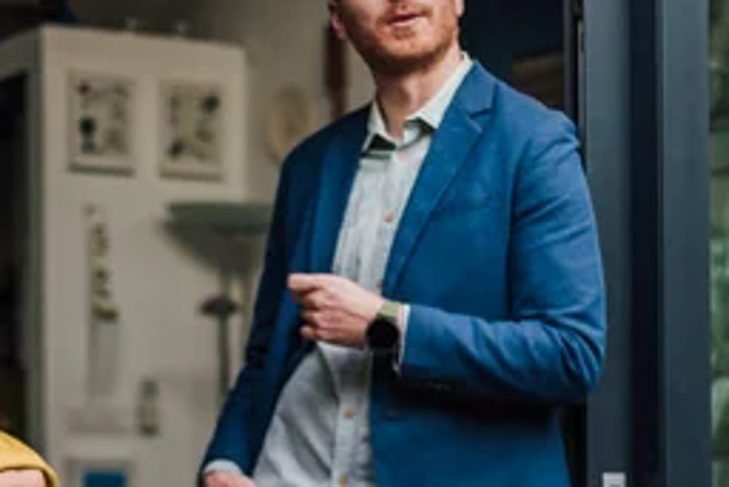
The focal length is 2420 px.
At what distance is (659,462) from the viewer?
2.98m

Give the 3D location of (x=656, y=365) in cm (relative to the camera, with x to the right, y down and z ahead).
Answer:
(36, 15, 298)

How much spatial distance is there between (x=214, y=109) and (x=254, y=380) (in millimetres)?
3966

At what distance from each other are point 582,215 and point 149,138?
13.7 feet

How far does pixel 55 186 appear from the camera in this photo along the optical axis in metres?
6.86

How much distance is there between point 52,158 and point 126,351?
1.93 feet

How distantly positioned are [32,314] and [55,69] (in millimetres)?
705

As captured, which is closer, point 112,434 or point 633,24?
point 633,24

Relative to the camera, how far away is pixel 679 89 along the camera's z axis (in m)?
3.03

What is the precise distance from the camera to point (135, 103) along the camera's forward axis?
6.94 meters

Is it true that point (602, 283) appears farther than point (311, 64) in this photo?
No

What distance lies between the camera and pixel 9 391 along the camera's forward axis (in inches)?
277

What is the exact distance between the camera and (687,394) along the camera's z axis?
3.01 meters

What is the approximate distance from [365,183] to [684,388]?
467 millimetres

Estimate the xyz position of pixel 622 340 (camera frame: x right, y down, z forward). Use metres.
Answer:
(0.32, 0.12, 3.02)

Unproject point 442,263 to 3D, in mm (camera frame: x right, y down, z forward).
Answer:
(93, 24, 2899)

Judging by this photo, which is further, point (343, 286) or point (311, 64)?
point (311, 64)

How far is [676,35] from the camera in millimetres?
3033

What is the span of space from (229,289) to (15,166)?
0.80m

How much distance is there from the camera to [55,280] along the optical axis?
22.3 feet

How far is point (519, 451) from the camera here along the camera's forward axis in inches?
113
